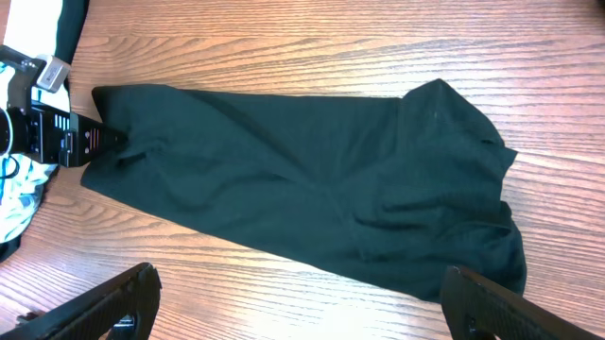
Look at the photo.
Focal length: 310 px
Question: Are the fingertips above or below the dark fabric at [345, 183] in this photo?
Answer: Below

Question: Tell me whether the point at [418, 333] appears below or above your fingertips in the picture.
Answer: Below

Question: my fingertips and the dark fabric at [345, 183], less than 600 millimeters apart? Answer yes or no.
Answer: Yes

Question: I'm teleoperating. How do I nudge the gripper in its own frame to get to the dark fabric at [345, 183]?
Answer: Right by 54 millimeters, down by 100 millimeters, forward by 260 millimeters

